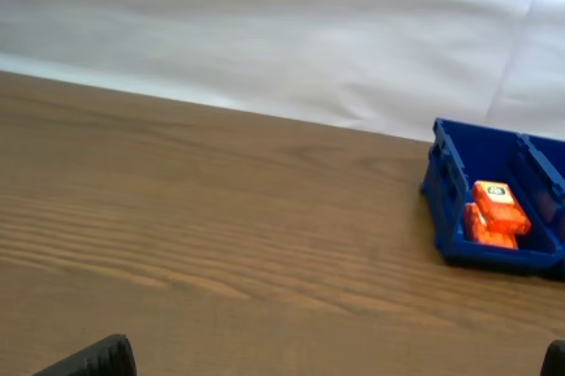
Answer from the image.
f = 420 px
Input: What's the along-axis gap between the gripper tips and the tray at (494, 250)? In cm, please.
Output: 24.6 centimetres.
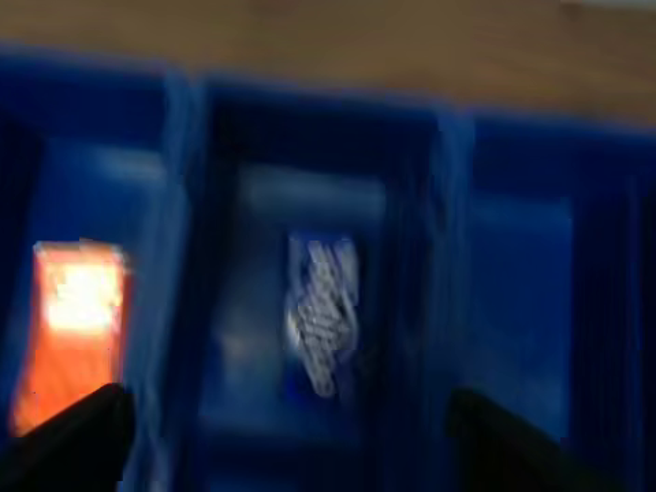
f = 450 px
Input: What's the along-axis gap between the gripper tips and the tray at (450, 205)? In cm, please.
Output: 8.7 centimetres.
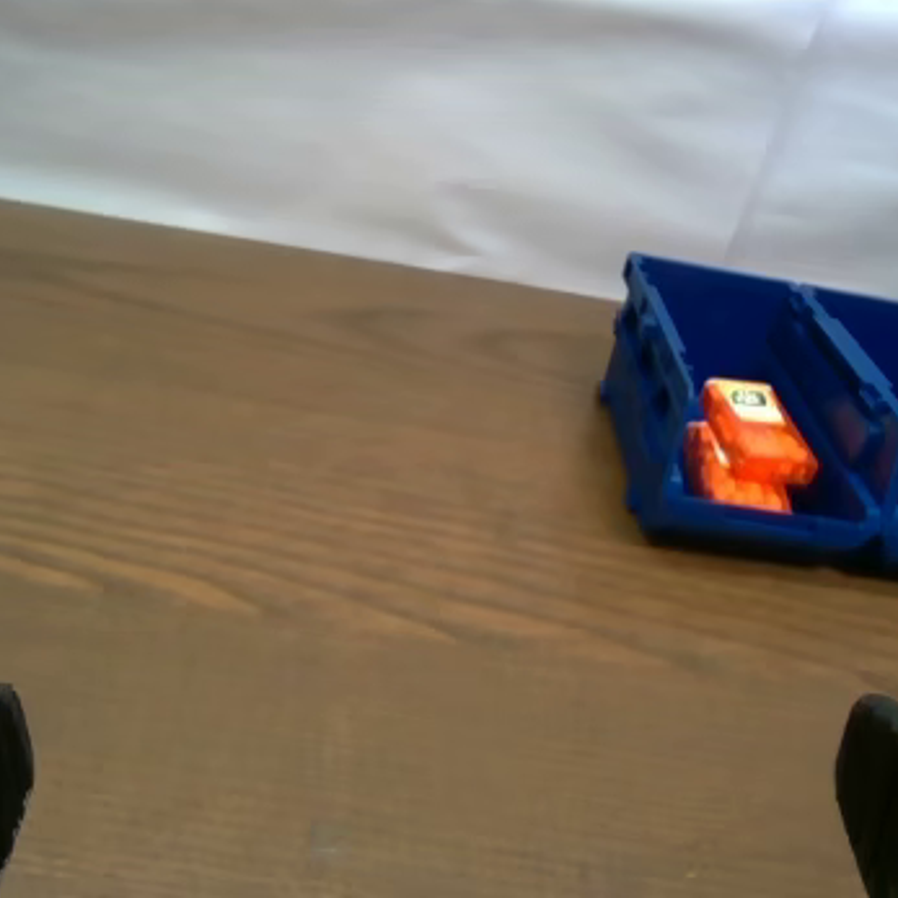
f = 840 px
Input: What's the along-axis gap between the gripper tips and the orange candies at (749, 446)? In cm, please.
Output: 28.1 centimetres.
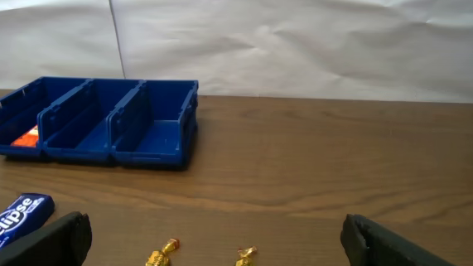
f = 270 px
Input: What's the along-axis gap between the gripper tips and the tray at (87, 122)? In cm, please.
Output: 32.8 centimetres.
